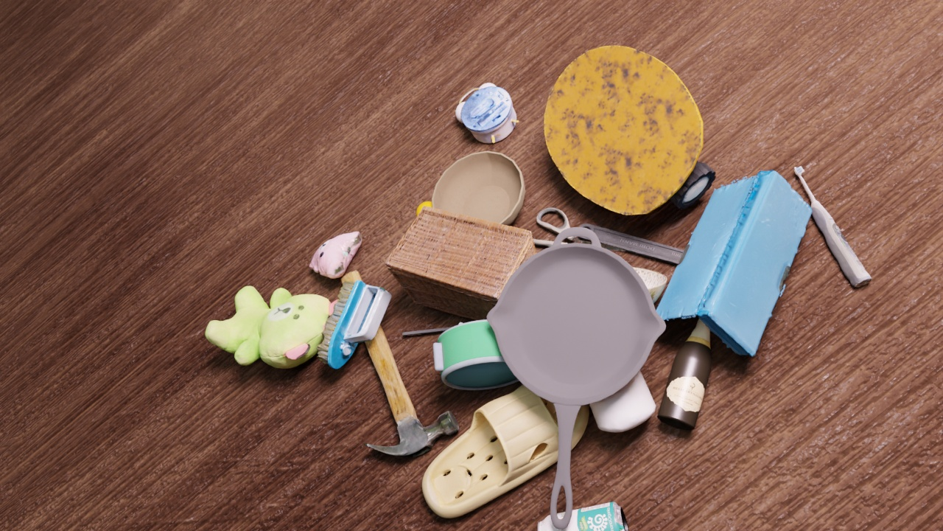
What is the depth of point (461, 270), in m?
0.925
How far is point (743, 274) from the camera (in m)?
0.823
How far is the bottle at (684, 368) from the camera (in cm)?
85.5
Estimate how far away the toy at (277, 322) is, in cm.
108.8
